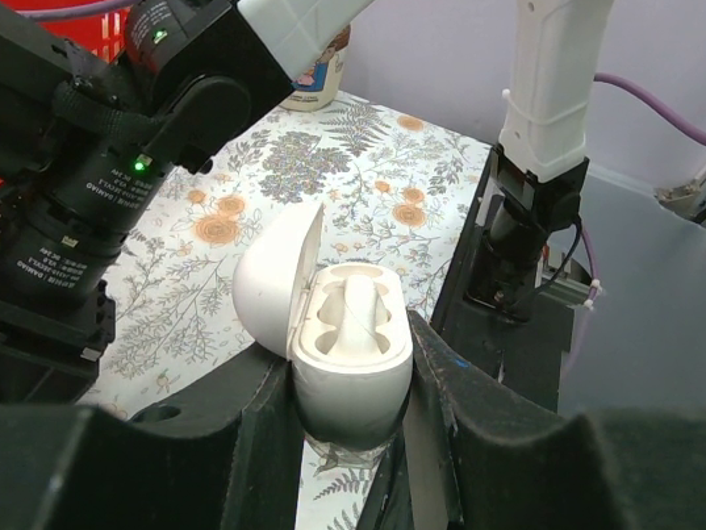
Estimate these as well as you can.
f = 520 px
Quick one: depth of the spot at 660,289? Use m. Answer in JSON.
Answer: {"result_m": 0.601}
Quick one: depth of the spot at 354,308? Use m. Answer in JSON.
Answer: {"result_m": 0.106}
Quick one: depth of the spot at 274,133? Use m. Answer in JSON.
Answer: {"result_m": 0.673}
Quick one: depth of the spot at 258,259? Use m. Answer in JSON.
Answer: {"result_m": 0.097}
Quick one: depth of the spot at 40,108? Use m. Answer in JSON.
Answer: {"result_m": 0.228}
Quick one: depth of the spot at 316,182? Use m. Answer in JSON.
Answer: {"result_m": 0.618}
